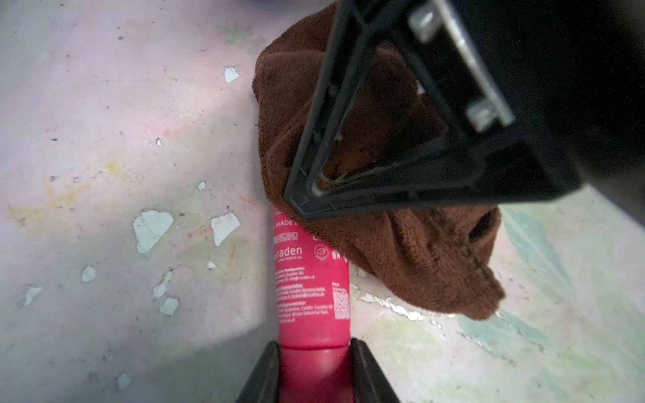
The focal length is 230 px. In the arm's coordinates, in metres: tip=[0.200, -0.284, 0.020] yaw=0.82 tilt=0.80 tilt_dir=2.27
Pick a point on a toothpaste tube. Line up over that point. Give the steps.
Toothpaste tube: pixel (310, 275)
Spot straight below the gripper: (316, 342)
Error right in the picture ≈ -0.004 m
Error up in the picture ≈ 0.025 m
Picture right, in the arm's axes = (cos(yaw), sin(yaw)) = (cos(0.82), sin(0.82)) = (0.682, 0.731)
Picture up, in the arm's axes = (-sin(yaw), cos(yaw)) = (-0.731, 0.682)
Move = error right × picture right + error up × picture up = -0.004 × (0.682, 0.731) + 0.025 × (-0.731, 0.682) = (-0.021, 0.014) m
Goal = tip + move = (0.200, -0.284) + (-0.021, 0.014) = (0.179, -0.270) m
Distance to move = √((-0.021)² + 0.014²) = 0.025 m
Lined up before the move (within 0.02 m)? 0.025 ≥ 0.02, so no
